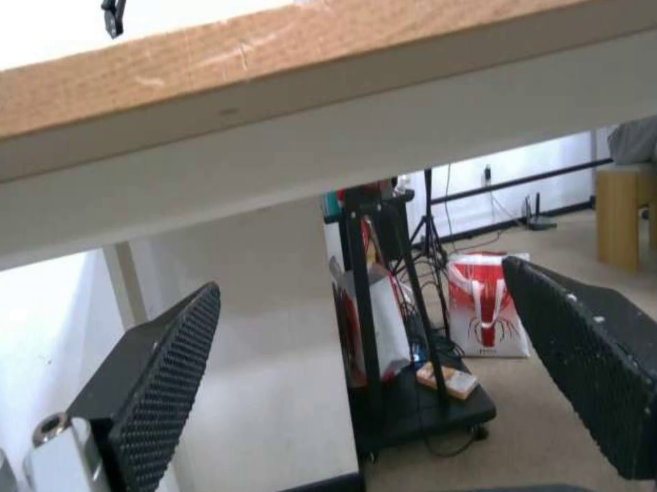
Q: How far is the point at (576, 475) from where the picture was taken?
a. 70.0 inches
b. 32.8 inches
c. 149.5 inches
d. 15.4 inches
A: b
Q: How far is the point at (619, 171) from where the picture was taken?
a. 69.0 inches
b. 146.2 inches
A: a
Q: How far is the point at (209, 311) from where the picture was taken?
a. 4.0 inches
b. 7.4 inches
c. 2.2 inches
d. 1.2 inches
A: a
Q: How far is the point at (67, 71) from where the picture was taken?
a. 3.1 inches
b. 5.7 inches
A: b
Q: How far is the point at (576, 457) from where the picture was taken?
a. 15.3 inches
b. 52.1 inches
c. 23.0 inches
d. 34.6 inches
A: d
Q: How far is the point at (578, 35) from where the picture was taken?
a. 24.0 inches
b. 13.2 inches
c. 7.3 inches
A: c
